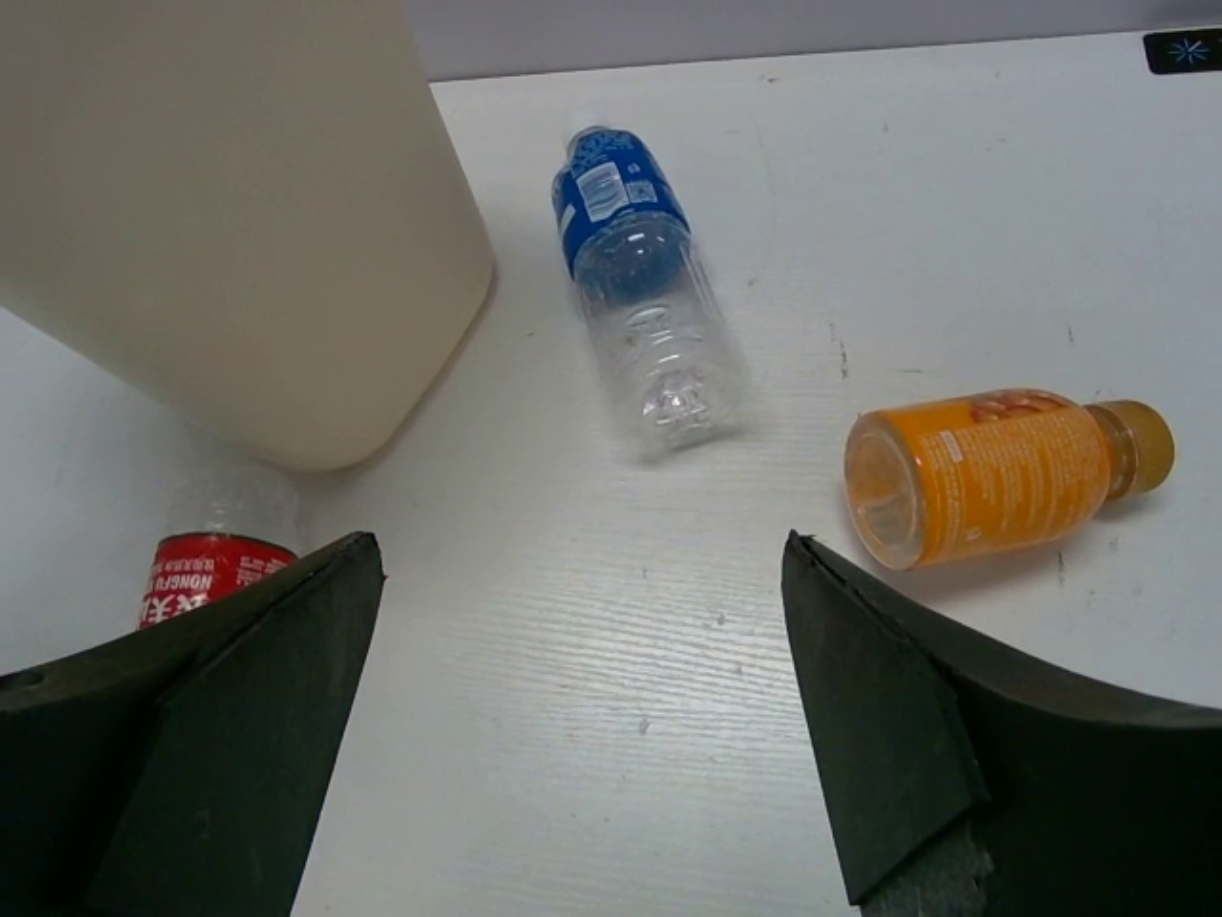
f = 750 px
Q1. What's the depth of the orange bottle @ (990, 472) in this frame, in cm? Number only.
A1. 26.4

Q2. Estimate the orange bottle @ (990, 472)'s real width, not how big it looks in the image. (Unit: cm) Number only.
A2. 5.8

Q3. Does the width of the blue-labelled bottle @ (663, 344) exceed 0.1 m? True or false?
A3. false

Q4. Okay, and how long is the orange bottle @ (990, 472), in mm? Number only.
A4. 125

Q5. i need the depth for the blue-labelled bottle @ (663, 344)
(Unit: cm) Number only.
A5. 32.0

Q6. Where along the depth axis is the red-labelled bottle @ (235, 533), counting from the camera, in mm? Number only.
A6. 331

